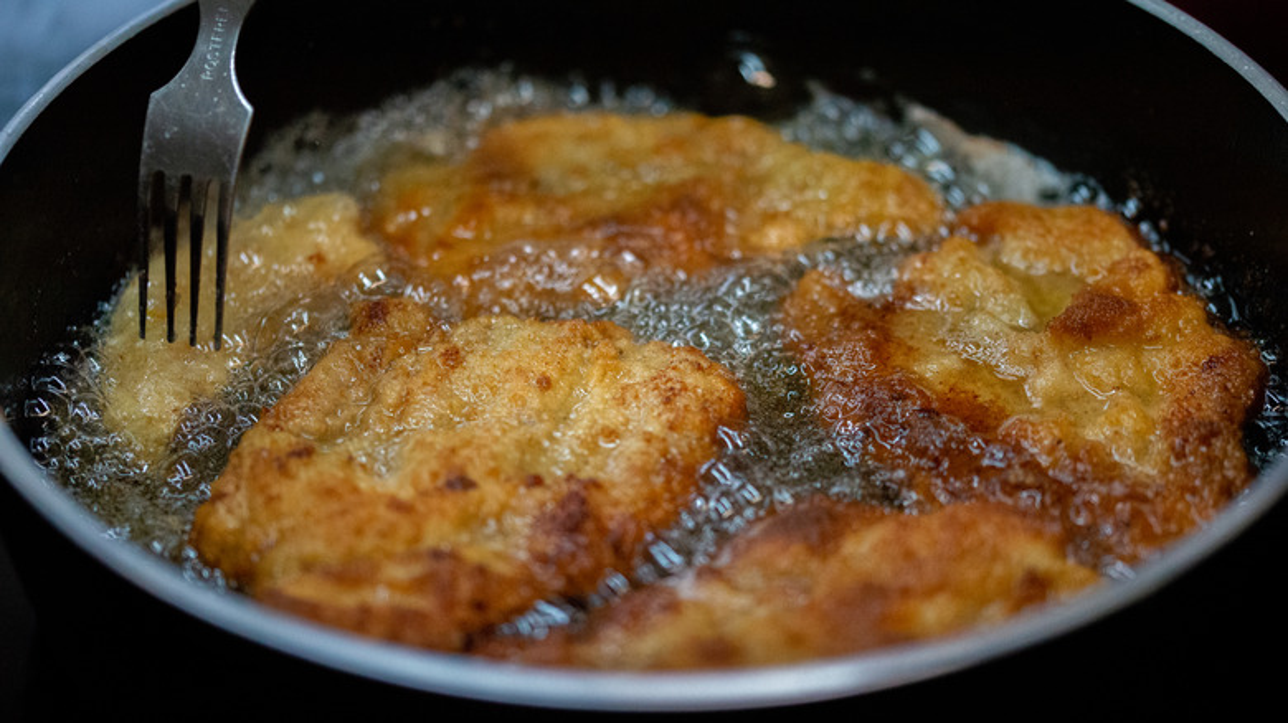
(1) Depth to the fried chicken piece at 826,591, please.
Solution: 36.8 centimeters
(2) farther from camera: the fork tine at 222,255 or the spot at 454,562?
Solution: The fork tine at 222,255
